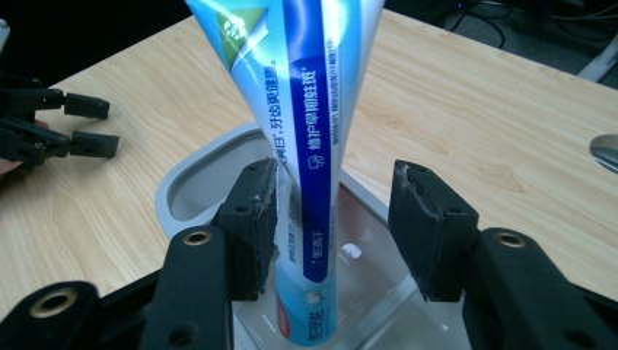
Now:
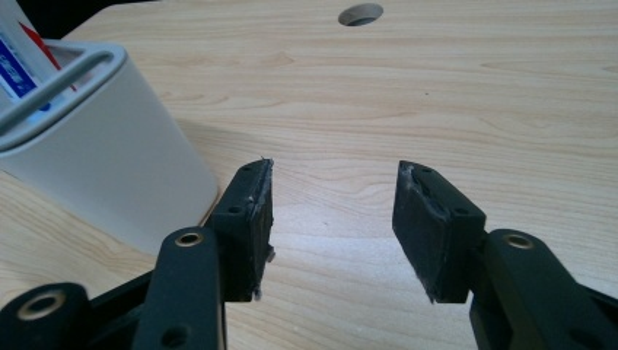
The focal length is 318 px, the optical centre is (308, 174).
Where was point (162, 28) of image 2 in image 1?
hidden
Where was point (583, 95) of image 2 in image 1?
out of view
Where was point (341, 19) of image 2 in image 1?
[591, 144]
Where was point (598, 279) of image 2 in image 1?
out of view
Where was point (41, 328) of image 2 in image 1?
on the gripper
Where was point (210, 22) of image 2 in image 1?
[407, 63]
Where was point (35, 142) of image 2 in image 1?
out of view
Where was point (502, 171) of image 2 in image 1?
out of view
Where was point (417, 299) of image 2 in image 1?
out of view
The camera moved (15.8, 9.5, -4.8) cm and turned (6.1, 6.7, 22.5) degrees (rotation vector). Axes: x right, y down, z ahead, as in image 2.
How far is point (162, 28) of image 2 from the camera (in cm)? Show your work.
Same point in image 1: hidden, so can't triangulate
Depth ≈ 47.1 cm
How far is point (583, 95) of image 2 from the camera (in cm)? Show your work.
Same point in image 1: out of view, so can't triangulate
Depth ≈ 20.8 cm
